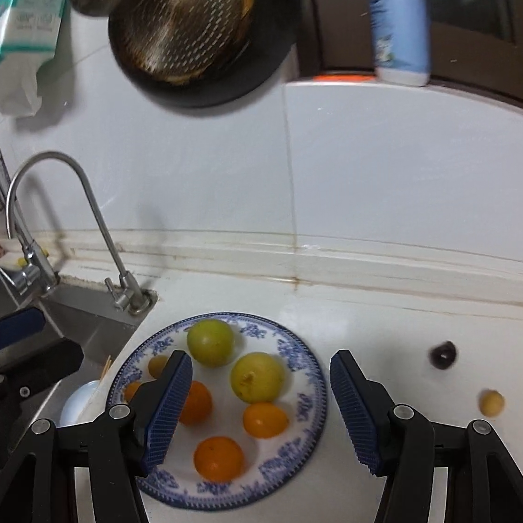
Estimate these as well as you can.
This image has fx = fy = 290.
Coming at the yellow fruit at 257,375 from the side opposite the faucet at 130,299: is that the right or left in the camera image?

Right

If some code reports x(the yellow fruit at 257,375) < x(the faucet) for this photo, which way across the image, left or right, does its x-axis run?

Left

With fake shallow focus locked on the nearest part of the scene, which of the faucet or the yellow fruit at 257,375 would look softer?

The faucet

